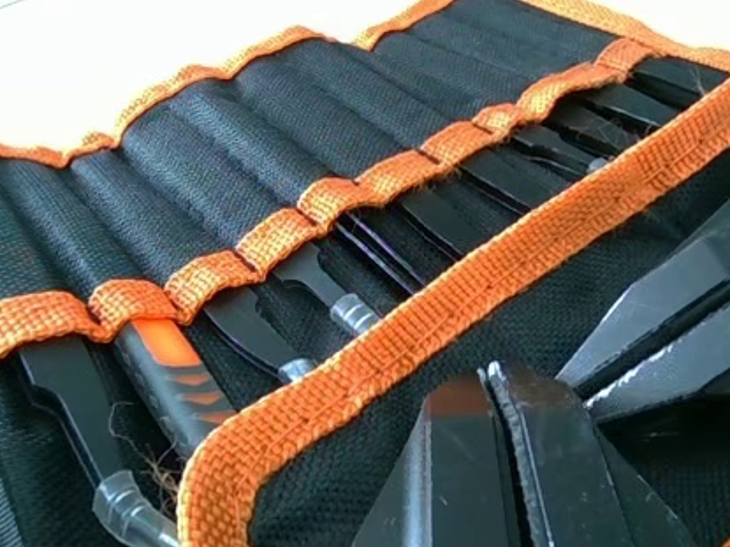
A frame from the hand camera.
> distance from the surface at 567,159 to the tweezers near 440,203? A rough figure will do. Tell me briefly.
About 3 centimetres, straight-line.
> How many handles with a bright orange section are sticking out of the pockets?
There is one handle with a bright orange section.
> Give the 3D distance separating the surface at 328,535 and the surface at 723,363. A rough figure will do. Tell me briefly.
Somewhere around 6 centimetres.
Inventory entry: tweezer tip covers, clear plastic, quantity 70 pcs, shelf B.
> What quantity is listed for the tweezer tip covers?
70 pcs
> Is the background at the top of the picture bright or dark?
It is very bright, almost washed out to white.
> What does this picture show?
A dark fabric tool roll with orange trim holds a row of slim, mostly black tools in its pockets, with dark gripper jaws in the foreground.
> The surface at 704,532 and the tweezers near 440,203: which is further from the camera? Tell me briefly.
the tweezers near 440,203
